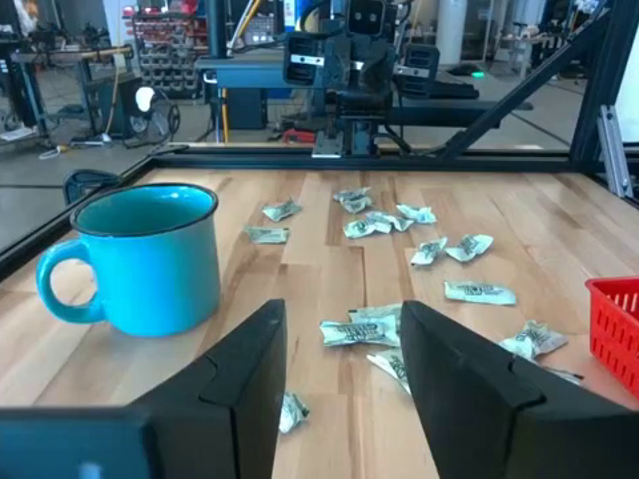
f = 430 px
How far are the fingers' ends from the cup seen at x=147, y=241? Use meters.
0.229
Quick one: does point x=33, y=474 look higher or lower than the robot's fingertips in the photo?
lower
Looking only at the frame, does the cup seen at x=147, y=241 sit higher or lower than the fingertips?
higher
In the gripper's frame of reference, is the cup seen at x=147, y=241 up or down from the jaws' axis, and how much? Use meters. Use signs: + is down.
0.047
